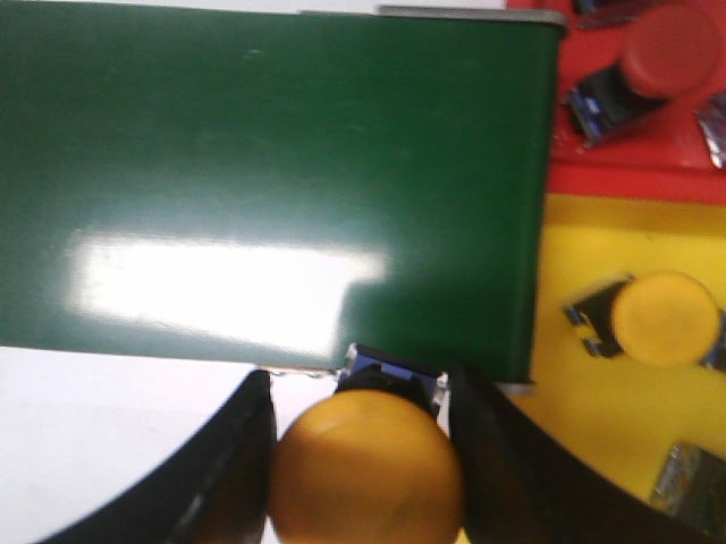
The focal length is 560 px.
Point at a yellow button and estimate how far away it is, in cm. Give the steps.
Pixel: (666, 316)
Edge pixels: (665, 272), (665, 366)
Apparent size = 366 - 272 = 94 px
True size ≈ 3.5 cm
Distance from the camera = focal length · true size / apparent size = 560 · 3.5 / 94 = 20.9 cm
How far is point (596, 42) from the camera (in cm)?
29.2
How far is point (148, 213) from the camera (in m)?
0.233
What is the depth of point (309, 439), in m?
0.098
